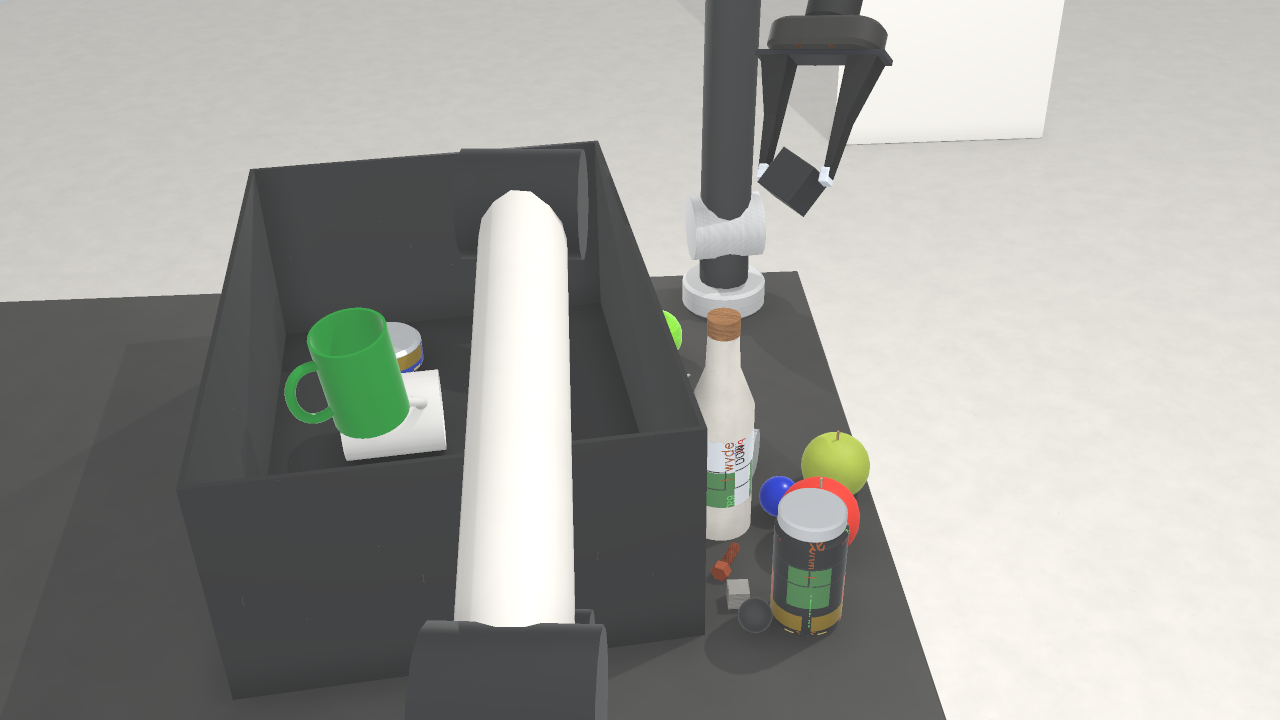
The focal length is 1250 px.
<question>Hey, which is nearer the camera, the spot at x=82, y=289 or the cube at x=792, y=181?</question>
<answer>the cube at x=792, y=181</answer>
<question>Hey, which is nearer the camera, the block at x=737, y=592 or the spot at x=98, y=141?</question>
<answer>the block at x=737, y=592</answer>
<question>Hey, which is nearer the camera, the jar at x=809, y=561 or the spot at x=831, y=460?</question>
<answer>the jar at x=809, y=561</answer>
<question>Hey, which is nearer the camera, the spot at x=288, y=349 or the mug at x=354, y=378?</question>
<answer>the mug at x=354, y=378</answer>
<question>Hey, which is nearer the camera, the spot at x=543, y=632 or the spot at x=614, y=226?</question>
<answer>the spot at x=543, y=632</answer>
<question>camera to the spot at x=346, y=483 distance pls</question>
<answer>roughly 94.1 cm</answer>
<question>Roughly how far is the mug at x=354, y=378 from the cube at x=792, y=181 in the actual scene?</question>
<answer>roughly 44.0 cm</answer>
